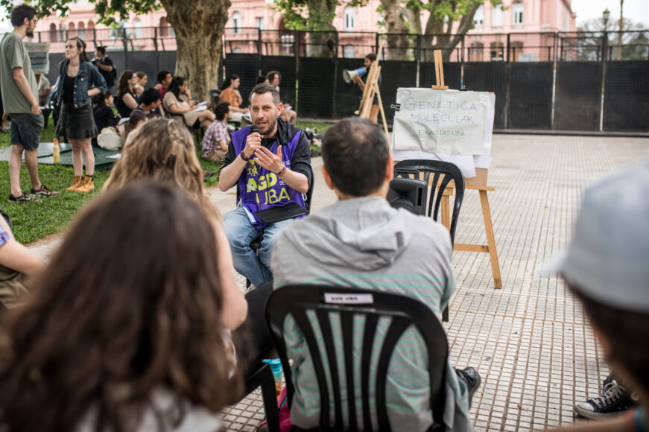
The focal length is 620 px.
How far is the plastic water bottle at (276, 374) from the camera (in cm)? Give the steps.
Edge pixels: (263, 359), (279, 395)
Real size ≈ 21.1 cm
Size in the image = √((279 - 263)² + (395 - 359)²) = 39 px
Depth = focal length · real size / size in the image = 620 · 21.1 / 39 = 335.4 cm
